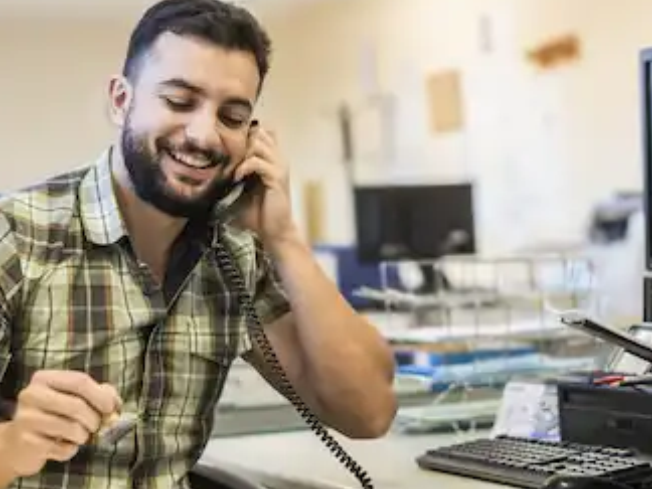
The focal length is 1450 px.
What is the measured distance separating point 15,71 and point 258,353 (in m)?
6.21

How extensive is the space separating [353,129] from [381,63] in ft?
1.62

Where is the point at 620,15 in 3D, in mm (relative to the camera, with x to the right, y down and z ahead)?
(1069, -832, 5219)

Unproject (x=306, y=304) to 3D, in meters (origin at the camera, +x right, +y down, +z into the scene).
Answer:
(-0.02, 0.08, 1.82)

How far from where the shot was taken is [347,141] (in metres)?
7.46

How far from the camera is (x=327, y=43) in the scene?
7696mm

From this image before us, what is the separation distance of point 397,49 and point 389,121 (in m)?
0.37

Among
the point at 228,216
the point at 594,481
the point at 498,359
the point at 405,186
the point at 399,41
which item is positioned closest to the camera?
the point at 594,481

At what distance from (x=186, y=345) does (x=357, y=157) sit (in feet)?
18.8

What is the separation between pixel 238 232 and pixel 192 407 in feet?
0.78

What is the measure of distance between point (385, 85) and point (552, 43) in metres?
1.55

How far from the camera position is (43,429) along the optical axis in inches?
51.9

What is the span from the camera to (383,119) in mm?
7128

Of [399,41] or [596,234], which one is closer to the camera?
[596,234]

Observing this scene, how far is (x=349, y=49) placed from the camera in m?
7.44

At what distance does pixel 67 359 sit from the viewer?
5.39 feet

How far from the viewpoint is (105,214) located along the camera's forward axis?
1.68 m

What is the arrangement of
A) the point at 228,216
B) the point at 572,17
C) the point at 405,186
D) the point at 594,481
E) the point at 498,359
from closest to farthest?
the point at 594,481 < the point at 228,216 < the point at 498,359 < the point at 405,186 < the point at 572,17

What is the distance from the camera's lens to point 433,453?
6.06 feet

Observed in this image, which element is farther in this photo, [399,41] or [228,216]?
[399,41]

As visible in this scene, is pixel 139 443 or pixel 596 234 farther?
pixel 596 234

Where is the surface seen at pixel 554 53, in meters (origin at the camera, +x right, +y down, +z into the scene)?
(0.89, -0.74, 5.61)

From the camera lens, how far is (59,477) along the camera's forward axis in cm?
162
